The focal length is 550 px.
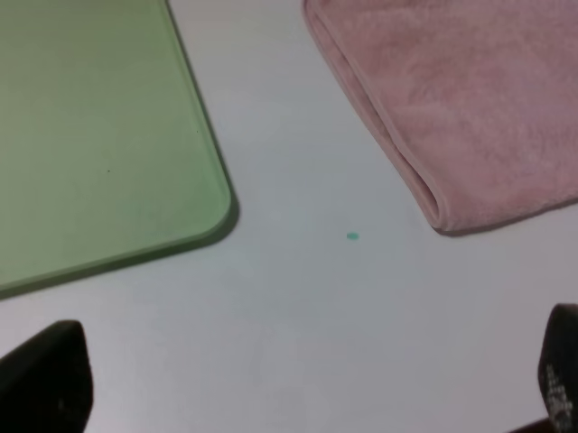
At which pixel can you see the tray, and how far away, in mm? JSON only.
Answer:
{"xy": [89, 127], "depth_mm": 440}

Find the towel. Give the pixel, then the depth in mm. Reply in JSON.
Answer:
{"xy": [469, 99], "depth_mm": 447}

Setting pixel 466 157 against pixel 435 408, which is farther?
pixel 466 157

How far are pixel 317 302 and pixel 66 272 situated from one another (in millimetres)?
168

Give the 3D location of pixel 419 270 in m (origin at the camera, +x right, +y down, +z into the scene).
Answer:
(0.091, 0.039, 0.379)

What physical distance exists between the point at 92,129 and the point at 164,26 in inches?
5.19

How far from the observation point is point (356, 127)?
0.448m

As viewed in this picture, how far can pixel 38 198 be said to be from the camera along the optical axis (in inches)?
15.84

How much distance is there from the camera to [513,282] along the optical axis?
1.230 ft

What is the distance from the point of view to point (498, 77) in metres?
0.461

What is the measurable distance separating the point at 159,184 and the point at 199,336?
123 millimetres

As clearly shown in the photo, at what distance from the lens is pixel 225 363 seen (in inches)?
13.45

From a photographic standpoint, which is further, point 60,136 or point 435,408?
point 60,136

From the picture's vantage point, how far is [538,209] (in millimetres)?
400

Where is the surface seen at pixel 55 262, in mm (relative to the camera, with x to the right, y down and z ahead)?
(-157, 33, 374)

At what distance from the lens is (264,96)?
46.5 centimetres

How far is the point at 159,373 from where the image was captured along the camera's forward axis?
0.338 meters

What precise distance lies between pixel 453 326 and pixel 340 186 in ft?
0.425
